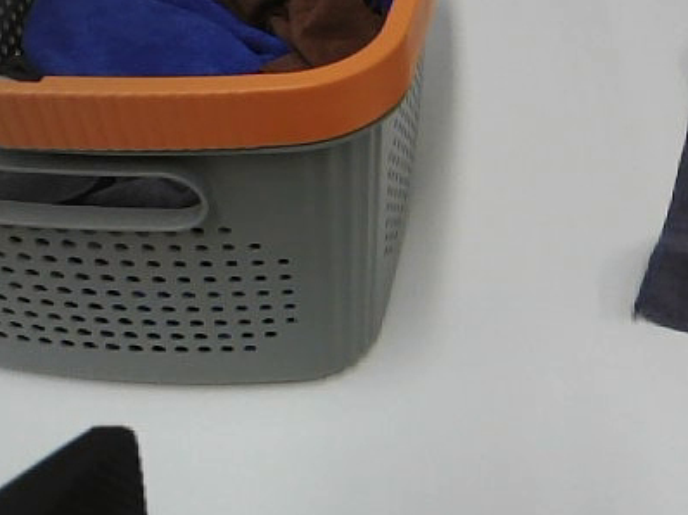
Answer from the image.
- the grey perforated basket at pixel column 258, row 284 left or right of hand: left
- fingers to the grey perforated basket at pixel column 258, row 284 forward along the gripper's pointing direction: 0.231 m
